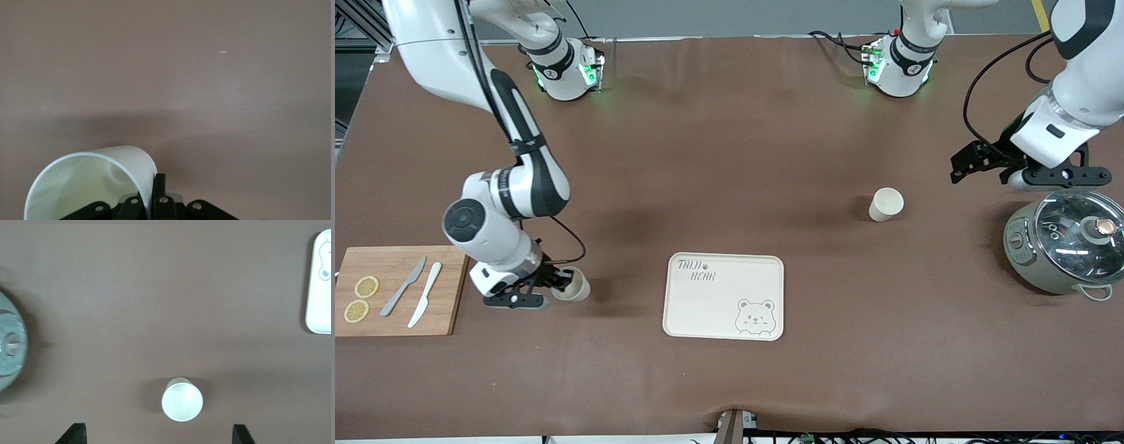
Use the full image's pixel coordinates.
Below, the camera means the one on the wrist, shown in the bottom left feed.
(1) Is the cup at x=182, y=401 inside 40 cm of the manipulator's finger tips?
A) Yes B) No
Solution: A) Yes
